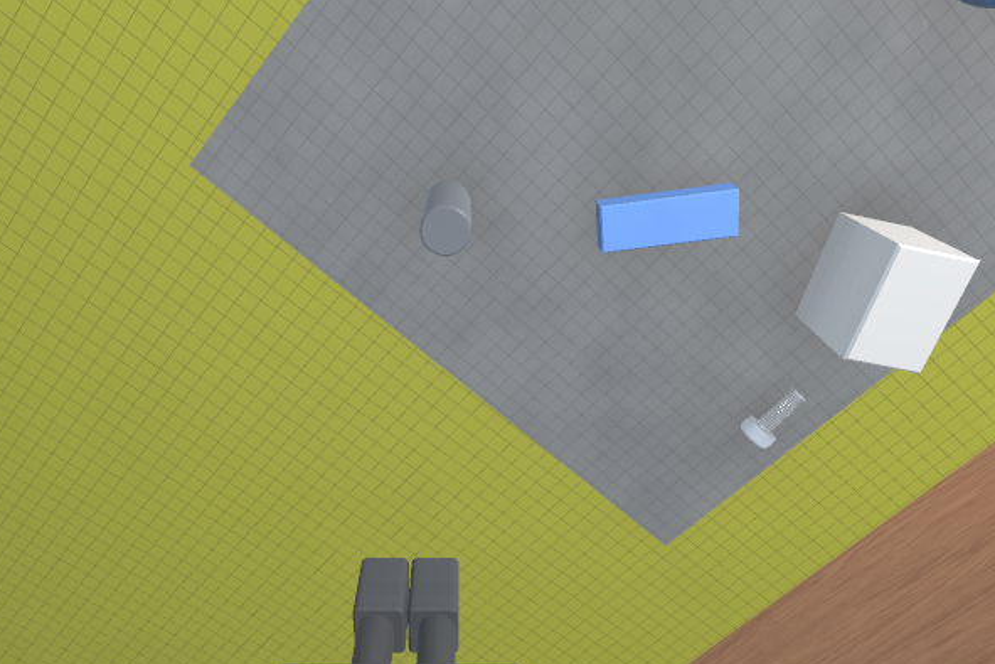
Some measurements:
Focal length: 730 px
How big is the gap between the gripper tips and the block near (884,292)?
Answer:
340 millimeters
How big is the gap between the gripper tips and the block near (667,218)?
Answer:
321 millimeters
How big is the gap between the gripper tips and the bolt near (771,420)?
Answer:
388 millimeters
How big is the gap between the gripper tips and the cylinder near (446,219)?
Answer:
248 millimeters
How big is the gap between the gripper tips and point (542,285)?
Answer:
319 millimeters
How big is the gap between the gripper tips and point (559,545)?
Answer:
409 millimeters
